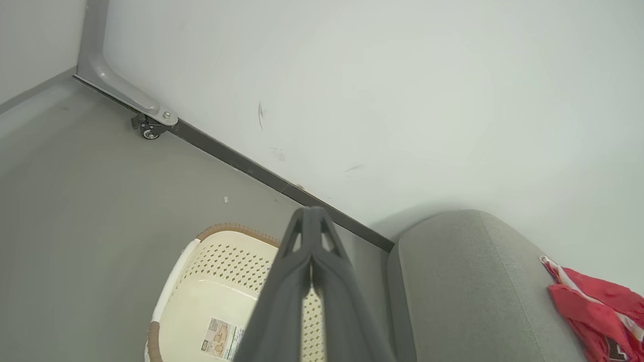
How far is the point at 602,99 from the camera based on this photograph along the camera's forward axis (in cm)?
51.4

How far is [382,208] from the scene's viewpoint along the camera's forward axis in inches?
30.31

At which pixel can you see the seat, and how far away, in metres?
[463, 297], 0.534 metres

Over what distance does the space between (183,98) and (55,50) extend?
0.698ft

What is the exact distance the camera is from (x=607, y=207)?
708 millimetres

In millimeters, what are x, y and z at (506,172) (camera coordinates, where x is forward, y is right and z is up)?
(653, 432, 19)

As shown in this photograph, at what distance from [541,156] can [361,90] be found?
1.427 feet

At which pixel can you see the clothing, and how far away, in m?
(616, 320), 0.430 m

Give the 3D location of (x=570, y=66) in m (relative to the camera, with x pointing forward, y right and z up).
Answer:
(0.477, 0.438, 0.202)

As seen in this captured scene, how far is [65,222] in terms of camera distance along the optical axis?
0.38m

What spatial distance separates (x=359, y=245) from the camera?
80.9cm

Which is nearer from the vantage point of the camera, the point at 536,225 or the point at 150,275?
the point at 150,275

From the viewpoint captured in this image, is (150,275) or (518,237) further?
(518,237)

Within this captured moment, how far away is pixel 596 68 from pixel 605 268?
30.90 inches

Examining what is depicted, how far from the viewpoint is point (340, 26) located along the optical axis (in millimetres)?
461

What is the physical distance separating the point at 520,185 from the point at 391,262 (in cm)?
36.9

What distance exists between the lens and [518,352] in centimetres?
43.3

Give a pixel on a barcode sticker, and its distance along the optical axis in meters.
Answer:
[222, 337], 0.434 meters

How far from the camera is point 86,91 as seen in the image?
505 mm

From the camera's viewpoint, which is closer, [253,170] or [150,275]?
[150,275]

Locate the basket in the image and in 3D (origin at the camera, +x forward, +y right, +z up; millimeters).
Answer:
(207, 309), at (444, -184, -208)
